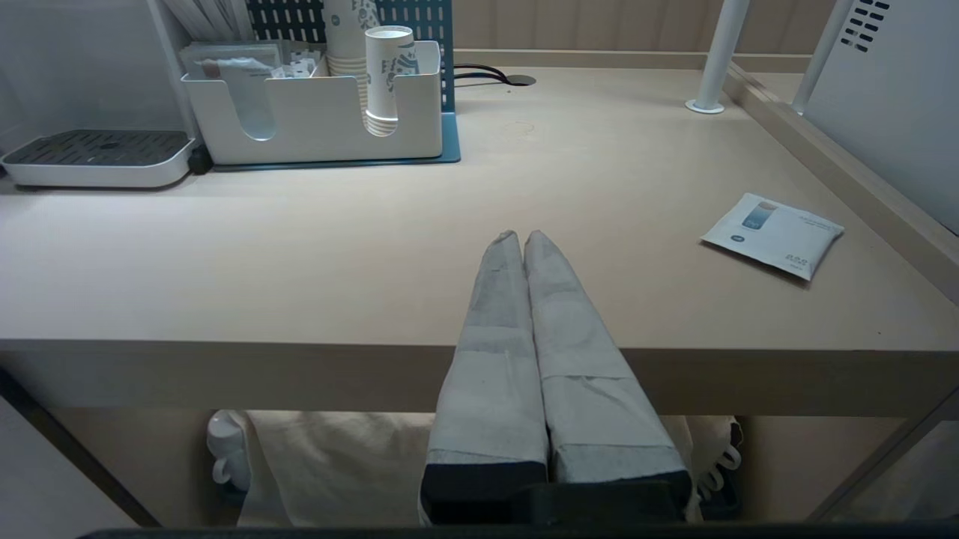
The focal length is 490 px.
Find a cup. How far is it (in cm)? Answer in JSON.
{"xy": [391, 61], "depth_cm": 53.8}
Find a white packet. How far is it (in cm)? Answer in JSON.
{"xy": [767, 230], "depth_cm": 48.7}
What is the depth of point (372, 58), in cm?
53.7
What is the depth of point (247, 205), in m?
0.528
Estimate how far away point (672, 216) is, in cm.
51.7
